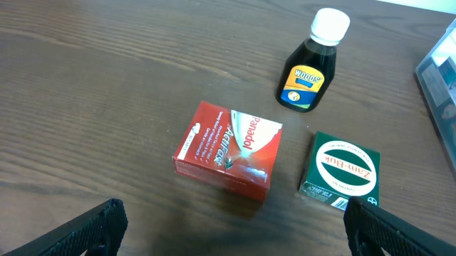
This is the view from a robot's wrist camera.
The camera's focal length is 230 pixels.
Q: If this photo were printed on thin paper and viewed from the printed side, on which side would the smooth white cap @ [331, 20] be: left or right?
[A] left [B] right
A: [B] right
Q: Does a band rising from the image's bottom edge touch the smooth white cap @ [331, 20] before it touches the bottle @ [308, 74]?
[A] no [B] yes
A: [A] no
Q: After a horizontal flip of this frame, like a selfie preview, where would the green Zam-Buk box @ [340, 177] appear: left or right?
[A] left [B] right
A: [A] left
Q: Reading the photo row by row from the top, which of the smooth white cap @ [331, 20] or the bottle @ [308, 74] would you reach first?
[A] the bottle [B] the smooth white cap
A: [B] the smooth white cap
